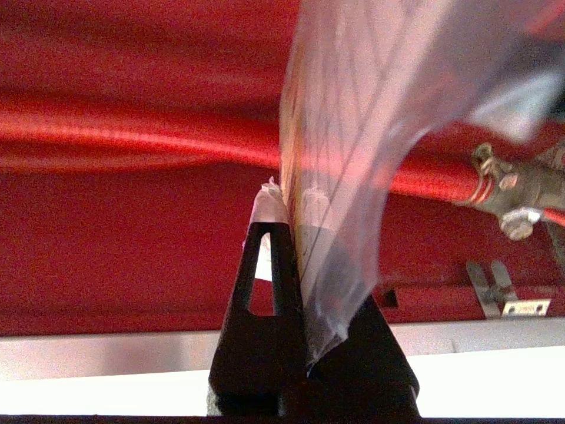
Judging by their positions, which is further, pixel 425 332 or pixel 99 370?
pixel 425 332

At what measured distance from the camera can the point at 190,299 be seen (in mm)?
243

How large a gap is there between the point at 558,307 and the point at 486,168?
0.151 m

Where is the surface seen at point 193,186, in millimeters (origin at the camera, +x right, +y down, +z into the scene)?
(-65, -18, 276)

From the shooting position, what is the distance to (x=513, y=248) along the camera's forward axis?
0.355 metres

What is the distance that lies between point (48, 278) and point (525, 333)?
319 mm

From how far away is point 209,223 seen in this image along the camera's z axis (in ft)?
0.884

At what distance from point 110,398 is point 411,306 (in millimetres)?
201

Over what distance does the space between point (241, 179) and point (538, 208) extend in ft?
0.617

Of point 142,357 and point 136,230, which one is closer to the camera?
point 142,357

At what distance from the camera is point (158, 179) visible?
27.0 centimetres

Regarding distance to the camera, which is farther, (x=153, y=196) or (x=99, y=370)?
(x=153, y=196)

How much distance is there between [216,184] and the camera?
284 mm

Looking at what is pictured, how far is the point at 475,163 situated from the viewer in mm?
235

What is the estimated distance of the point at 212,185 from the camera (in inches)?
11.10

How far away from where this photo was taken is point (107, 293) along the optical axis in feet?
0.749

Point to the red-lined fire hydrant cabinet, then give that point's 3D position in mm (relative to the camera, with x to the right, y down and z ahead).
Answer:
(55, 235), at (-143, 15, 232)

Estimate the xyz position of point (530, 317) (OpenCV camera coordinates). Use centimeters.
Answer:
(17.8, 7.6, 28.7)
